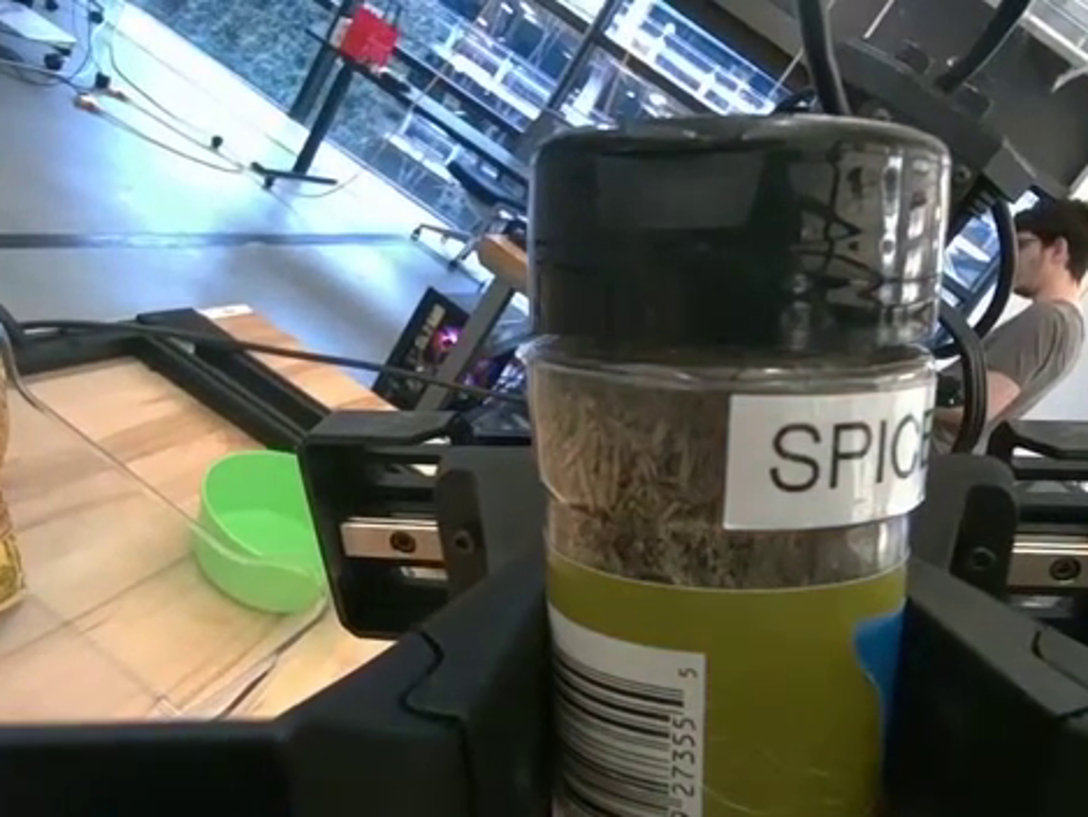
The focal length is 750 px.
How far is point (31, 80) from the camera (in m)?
3.34
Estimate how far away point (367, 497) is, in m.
0.16
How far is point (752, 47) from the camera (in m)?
4.26
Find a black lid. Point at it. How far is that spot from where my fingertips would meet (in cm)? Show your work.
Where the fingertips would meet: at (712, 557), depth: about 11.0 cm
Black lid: at (738, 230), depth: about 6.5 cm
Ahead = object depth - fingertip depth = 6.5 - 11.0 = -4.5 cm
Right of the fingertips: about -0.2 cm
Down from the fingertips: about -3.6 cm
Distance = sqrt(ahead^2 + right^2 + down^2) = sqrt((-4.5)^2 + (-0.2)^2 + (-3.6)^2) = 5.8 cm
